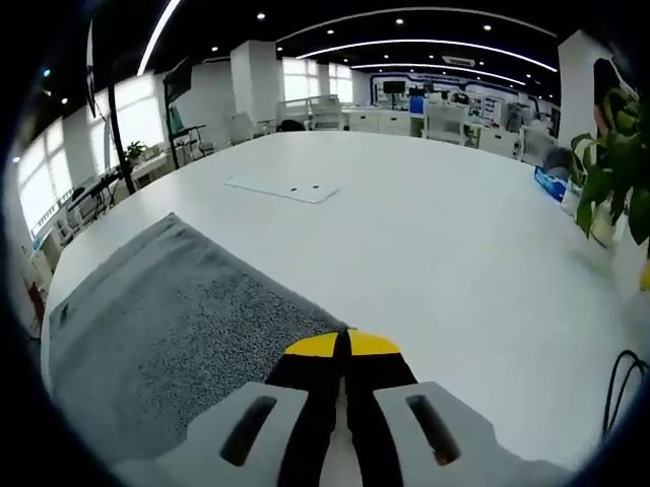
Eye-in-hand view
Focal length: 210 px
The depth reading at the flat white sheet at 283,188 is 33.7 centimeters.
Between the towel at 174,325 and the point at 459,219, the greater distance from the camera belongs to the point at 459,219.
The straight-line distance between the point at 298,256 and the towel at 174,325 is 13.0 centimeters.
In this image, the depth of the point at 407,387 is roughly 5.7 centimeters.
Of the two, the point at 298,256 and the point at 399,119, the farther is the point at 399,119.
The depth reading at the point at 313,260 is 19.1 centimeters.
